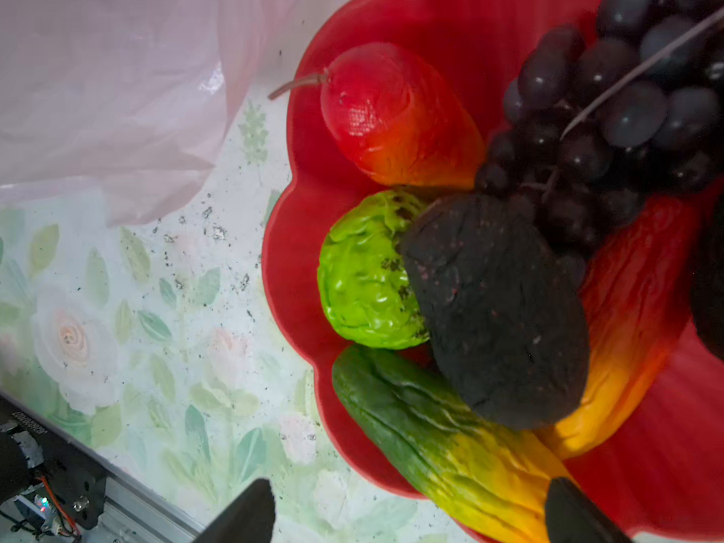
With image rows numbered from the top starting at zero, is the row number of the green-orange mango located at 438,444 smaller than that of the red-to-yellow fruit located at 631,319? no
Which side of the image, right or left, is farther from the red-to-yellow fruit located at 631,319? left
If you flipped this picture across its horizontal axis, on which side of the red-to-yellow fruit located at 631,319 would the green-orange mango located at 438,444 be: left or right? left
